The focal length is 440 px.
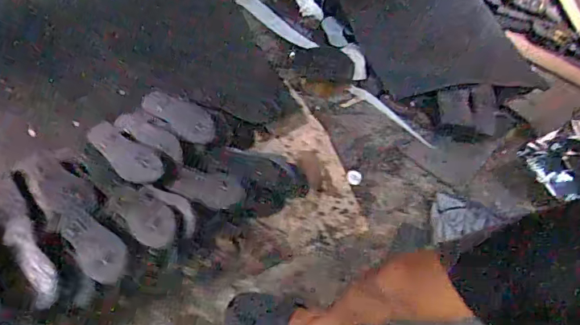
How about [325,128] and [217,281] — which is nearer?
[217,281]

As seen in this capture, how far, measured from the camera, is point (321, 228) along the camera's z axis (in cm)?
124.1

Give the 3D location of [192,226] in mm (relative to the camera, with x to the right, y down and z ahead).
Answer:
(-242, 159, 1101)

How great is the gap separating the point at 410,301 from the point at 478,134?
71.6cm

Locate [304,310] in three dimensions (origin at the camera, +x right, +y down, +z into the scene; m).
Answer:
(0.033, 0.352, 1.053)

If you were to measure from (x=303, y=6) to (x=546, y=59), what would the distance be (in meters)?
0.99

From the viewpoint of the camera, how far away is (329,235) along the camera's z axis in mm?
1233

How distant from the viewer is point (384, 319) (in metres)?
1.08

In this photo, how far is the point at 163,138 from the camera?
122.6cm

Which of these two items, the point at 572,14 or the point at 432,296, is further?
the point at 572,14

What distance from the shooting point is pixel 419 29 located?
1.90 meters

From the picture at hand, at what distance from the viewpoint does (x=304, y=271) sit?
115.9 cm

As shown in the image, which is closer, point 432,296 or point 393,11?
point 432,296

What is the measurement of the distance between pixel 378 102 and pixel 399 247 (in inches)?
20.92

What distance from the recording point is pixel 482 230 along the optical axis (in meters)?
1.28

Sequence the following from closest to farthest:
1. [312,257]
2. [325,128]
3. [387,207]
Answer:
[312,257], [387,207], [325,128]

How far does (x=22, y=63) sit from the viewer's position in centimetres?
133.3

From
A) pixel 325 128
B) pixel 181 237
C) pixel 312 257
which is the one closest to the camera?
pixel 181 237

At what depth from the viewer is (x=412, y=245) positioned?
4.120 feet

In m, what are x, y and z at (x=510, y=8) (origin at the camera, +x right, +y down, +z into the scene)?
(0.960, -0.672, 1.938)

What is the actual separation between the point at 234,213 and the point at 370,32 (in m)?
1.05

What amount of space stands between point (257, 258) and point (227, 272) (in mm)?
85

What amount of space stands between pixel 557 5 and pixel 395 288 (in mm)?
1599
